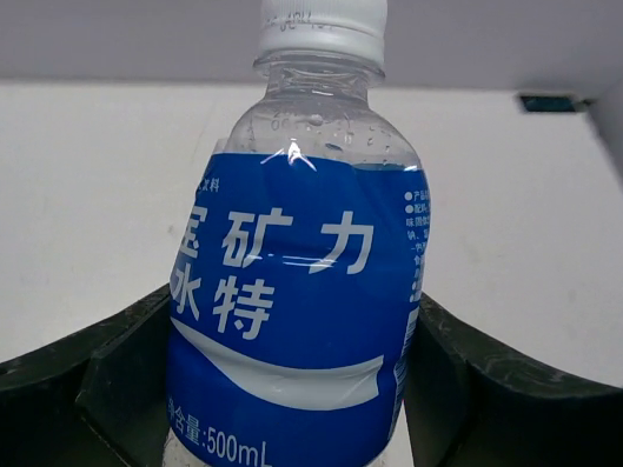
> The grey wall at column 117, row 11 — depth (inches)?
approx. 15.6 in
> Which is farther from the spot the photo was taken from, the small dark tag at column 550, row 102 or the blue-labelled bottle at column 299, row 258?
the small dark tag
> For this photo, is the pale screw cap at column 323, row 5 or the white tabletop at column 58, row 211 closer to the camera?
the pale screw cap
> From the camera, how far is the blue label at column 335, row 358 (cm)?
approx. 9.2 cm
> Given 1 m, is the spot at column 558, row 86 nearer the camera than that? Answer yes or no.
yes
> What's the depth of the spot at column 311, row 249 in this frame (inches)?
approx. 3.5 in
